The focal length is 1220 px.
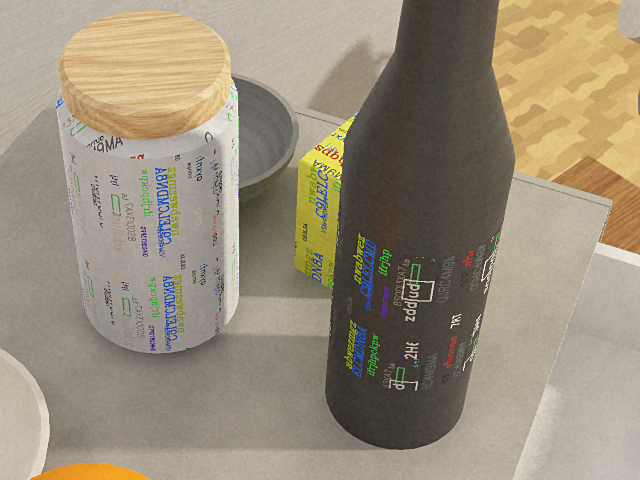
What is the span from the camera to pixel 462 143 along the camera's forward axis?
39.7 cm

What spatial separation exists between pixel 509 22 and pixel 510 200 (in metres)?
2.541

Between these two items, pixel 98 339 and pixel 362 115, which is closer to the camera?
pixel 362 115

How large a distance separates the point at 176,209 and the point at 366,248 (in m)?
0.082

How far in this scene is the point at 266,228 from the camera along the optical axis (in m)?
0.591

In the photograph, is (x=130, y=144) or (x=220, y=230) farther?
(x=220, y=230)

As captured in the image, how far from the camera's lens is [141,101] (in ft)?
1.437

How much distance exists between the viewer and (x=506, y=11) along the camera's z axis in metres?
3.101

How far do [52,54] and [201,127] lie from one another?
1.951 ft

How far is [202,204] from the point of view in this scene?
0.474m

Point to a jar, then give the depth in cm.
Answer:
[152,177], 45.3 cm

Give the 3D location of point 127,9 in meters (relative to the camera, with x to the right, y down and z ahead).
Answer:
(-0.164, -0.196, 1.042)

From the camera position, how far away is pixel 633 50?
3009mm

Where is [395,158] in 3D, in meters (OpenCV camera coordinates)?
(0.025, -0.027, 0.402)

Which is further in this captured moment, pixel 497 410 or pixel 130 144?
pixel 497 410

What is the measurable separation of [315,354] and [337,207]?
6.6 cm

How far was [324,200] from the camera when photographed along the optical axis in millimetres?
529

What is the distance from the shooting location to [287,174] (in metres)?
0.618
